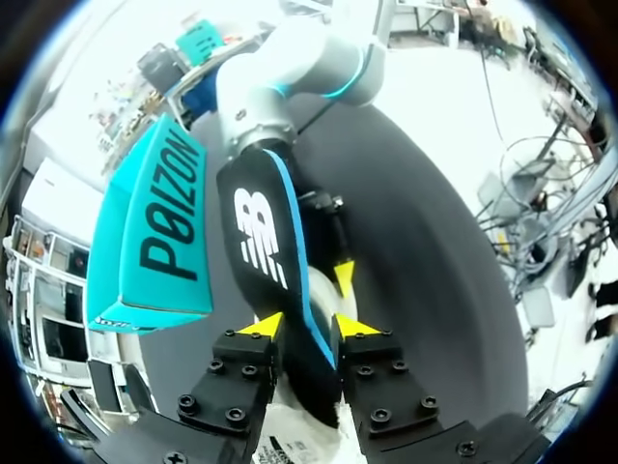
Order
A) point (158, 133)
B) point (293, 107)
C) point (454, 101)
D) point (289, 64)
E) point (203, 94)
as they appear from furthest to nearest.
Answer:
point (203, 94) → point (454, 101) → point (293, 107) → point (158, 133) → point (289, 64)

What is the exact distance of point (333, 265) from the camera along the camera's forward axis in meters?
0.20

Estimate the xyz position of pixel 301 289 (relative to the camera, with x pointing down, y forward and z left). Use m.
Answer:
(0.029, 0.110, 0.005)

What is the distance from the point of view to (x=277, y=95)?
0.704 ft

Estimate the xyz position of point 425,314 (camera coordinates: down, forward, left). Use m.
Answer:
(0.087, 0.193, -0.130)

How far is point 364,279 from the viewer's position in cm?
22.9

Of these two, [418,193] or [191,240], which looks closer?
[418,193]

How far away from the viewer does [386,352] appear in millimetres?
72

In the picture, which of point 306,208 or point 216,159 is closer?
point 306,208

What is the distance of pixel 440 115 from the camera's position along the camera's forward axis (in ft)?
3.72

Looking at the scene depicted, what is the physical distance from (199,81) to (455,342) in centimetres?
271.9

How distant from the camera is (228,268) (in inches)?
11.63

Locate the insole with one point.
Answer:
[262,233]

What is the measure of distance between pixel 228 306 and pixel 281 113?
0.896 feet

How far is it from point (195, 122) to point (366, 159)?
2.52 meters

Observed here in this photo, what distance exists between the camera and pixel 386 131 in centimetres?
29.1

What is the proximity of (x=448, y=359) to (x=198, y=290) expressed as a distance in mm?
350

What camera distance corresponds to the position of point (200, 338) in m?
0.27
